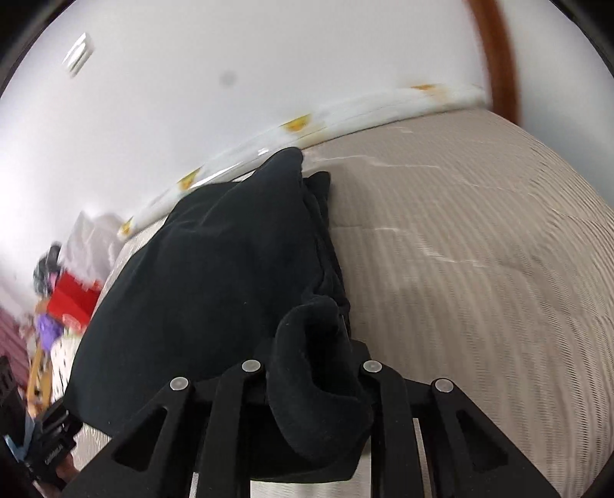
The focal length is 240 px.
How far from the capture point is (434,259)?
162 millimetres

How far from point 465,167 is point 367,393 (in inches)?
10.18

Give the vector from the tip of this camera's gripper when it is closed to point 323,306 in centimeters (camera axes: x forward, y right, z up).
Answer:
(-2.8, 0.5, 1.5)

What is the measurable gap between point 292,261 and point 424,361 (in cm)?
10.4

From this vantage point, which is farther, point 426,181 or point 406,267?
point 426,181

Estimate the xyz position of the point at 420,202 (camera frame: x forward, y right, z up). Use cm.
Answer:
(20.6, 10.5, 5.2)

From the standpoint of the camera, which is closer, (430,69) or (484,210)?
(484,210)

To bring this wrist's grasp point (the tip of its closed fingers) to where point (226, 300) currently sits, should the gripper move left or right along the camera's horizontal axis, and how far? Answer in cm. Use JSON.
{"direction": "left", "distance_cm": 5.7}

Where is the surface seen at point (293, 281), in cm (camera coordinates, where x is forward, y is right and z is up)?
(14.6, -1.0, -1.5)

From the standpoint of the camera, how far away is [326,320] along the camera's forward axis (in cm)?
9.8

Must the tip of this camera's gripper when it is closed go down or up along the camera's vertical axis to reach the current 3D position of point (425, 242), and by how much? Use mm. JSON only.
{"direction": "up", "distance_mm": 48}

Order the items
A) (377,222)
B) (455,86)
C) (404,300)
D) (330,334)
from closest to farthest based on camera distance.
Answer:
(330,334), (404,300), (377,222), (455,86)

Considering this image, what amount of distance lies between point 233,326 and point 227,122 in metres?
0.418

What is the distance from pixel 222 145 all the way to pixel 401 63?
0.399 meters

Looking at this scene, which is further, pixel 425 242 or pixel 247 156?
pixel 247 156

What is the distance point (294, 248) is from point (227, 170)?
0.329 meters

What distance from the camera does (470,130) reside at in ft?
0.855

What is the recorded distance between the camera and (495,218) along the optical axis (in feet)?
0.520

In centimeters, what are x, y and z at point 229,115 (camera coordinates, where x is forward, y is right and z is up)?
(38.6, -15.8, 27.7)

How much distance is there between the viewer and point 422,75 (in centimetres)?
33.2

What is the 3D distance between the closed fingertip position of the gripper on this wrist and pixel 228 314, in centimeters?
5.6

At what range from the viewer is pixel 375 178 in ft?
0.843

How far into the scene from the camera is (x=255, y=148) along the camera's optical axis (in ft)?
1.309

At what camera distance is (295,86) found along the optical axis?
0.360 metres

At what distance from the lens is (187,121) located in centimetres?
37.9

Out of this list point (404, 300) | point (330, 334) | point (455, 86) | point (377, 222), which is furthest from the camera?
point (455, 86)

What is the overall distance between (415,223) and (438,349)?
11.2 cm
